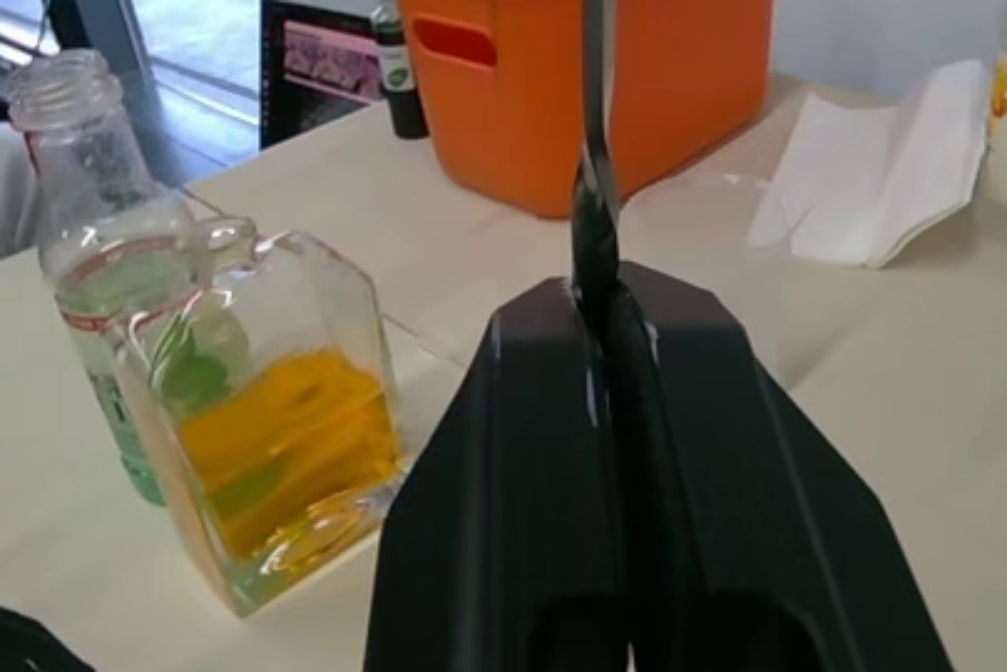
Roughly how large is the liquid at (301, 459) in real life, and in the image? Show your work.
Actual span: about 7.9 cm
Edges: (210, 519), (387, 404)
Apparent span = sqrt((387 - 210)^2 + (519 - 404)^2) = 211 px
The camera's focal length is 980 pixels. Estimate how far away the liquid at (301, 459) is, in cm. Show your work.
Distance from the camera = focal length * actual span / apparent span = 980 * 7.9 / 211 = 36.7 cm
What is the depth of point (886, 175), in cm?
55.4
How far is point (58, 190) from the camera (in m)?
0.363
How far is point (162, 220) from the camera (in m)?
0.382
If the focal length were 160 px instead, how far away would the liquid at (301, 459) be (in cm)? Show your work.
Distance from the camera = focal length * actual span / apparent span = 160 * 7.9 / 211 = 6.0 cm
